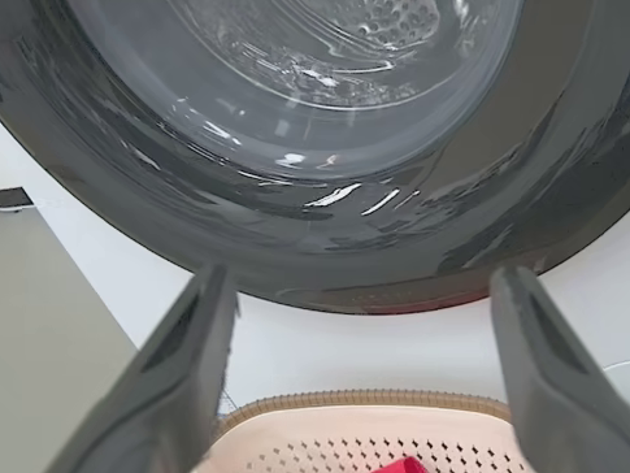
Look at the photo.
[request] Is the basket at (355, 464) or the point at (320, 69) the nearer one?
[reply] the point at (320, 69)
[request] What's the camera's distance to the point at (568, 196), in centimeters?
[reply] 37.7 centimeters
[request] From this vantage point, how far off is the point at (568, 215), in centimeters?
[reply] 38.6 centimeters
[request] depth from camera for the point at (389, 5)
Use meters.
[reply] 0.404 meters
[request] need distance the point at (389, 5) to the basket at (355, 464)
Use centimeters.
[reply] 38.4 centimeters
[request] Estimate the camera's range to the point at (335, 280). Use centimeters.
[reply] 46.5 centimeters
